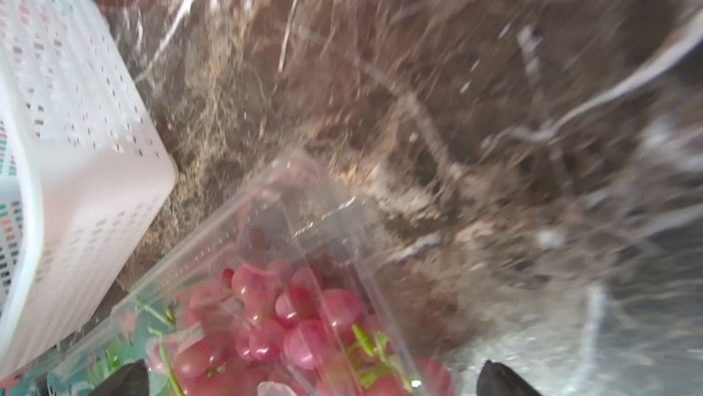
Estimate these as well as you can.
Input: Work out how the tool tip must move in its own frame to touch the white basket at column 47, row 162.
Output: Left 0.130 meters; up 0.025 meters; forward 0.089 meters.
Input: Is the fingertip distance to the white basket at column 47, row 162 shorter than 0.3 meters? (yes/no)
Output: Yes.
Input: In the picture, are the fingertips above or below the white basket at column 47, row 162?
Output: Below.
